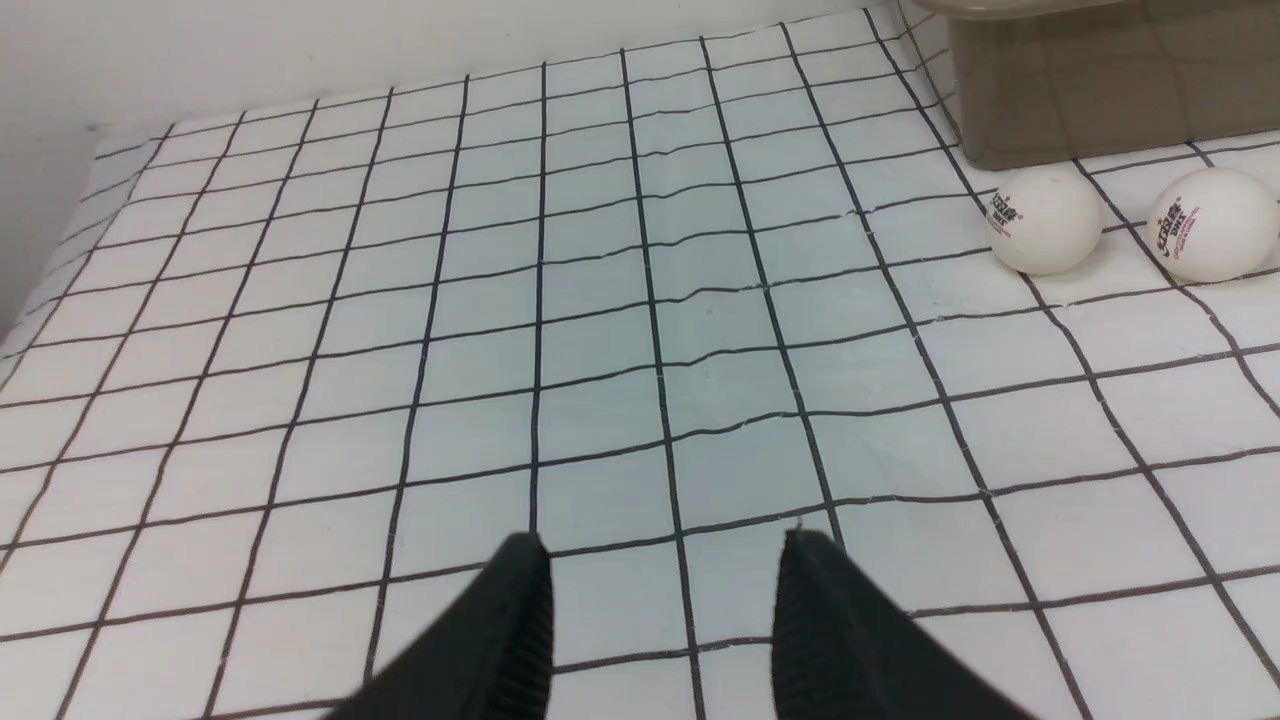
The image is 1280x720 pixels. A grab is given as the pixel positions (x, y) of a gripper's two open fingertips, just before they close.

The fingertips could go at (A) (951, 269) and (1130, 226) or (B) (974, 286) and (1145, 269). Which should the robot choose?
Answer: A

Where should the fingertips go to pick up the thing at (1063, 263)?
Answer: [[962, 249], [1120, 249]]

